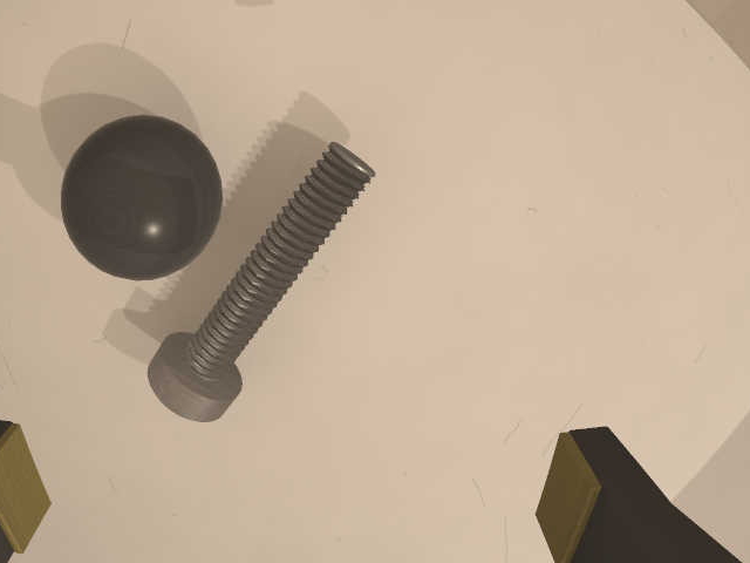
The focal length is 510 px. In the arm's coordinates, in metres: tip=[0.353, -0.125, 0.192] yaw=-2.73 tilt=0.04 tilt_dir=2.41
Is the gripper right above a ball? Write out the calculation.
Ball: pixel (141, 197)
Where the gripper would land: (302, 262)
Gap right in the image ≈ -0.045 m
Gap up in the image ≈ 0.033 m
Image right, in the arm's axes = (cos(yaw), sin(yaw)) = (cos(-2.73), sin(-2.73)) = (-0.916, -0.400)
Image up, in the arm's axes = (-sin(yaw), cos(yaw)) = (0.400, -0.916)
Move = gap right · image right + gap up · image up = -0.045 · (-0.916, -0.400) + 0.033 · (0.400, -0.916) = (0.054, -0.012) m
Target = tip + move = (0.353, -0.125) + (0.054, -0.012) = (0.407, -0.137) m
Distance to move = √(0.054² + (-0.012)²) = 0.055 m
Lined up (within 0.02 m)? 0.055 ≥ 0.02, so no
